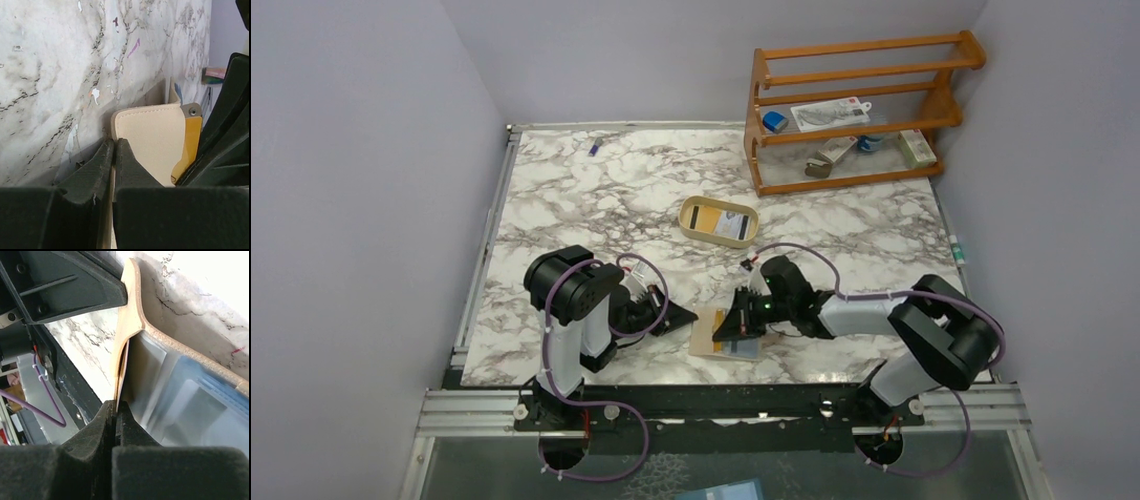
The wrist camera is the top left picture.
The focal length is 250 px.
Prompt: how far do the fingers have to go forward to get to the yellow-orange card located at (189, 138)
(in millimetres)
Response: Estimated 18 mm.

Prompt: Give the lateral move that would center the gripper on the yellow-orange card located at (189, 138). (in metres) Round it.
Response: It comes to 0.05 m to the right.

